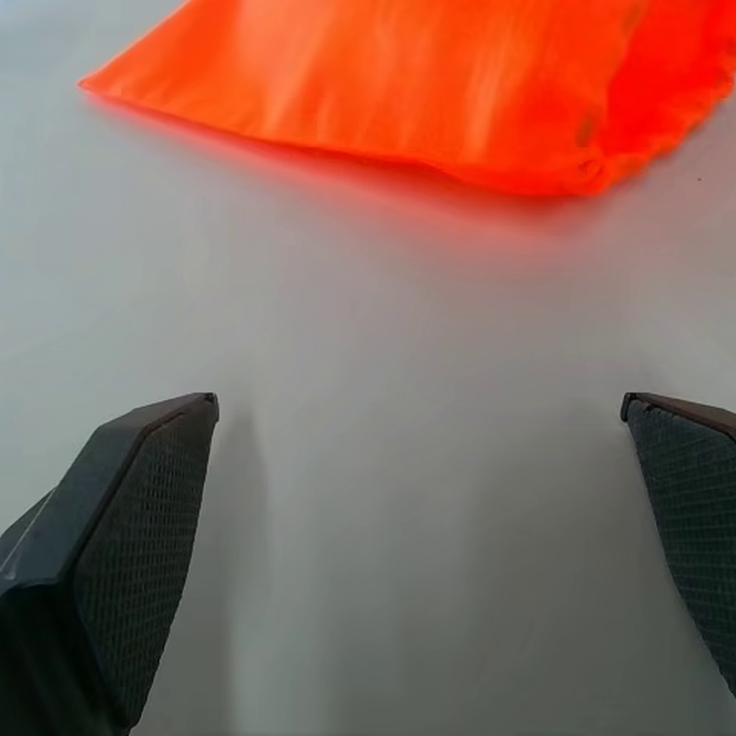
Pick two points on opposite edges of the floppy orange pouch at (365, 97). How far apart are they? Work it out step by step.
Physical span ≈ 19.0 cm
Edge pixels: (109, 97), (722, 97)
Apparent span = 722 - 109 = 613 px
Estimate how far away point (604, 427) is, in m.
0.106
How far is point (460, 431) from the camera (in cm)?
10.8
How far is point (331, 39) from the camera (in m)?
0.158
